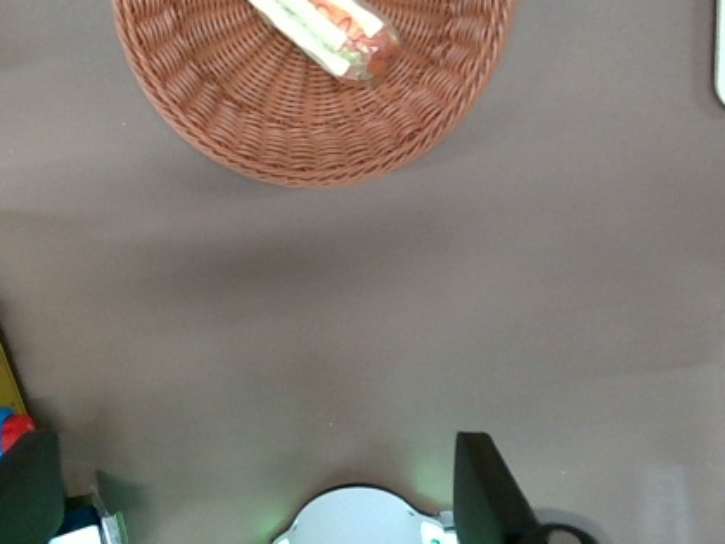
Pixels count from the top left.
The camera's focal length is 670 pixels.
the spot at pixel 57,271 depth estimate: 0.61 meters
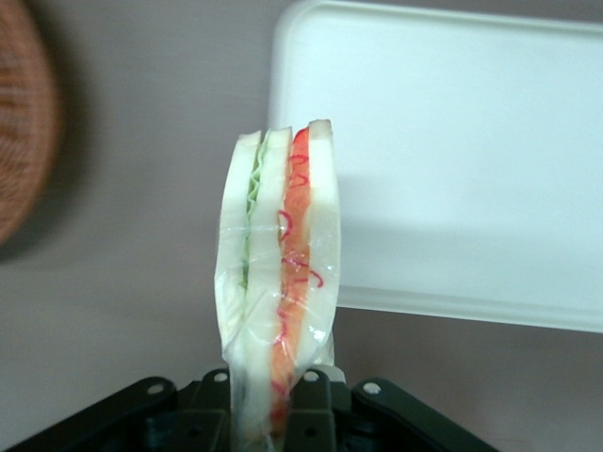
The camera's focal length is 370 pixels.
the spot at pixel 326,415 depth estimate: 0.09 meters
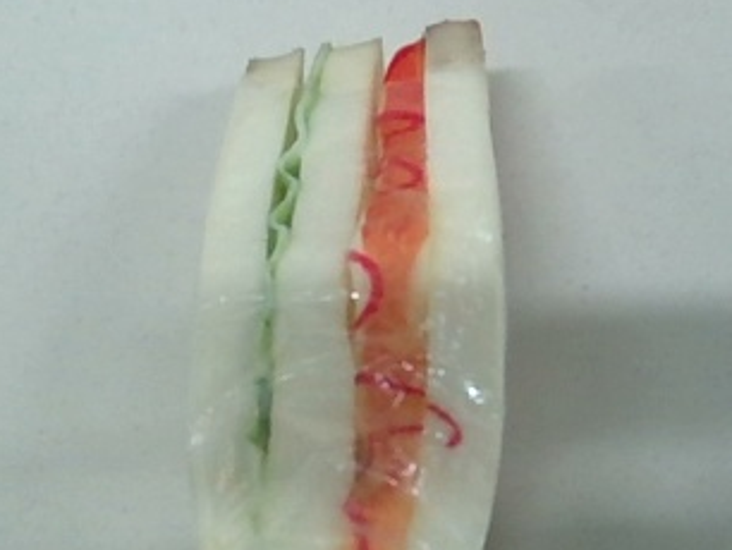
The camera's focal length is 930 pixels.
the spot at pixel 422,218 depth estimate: 0.14 meters
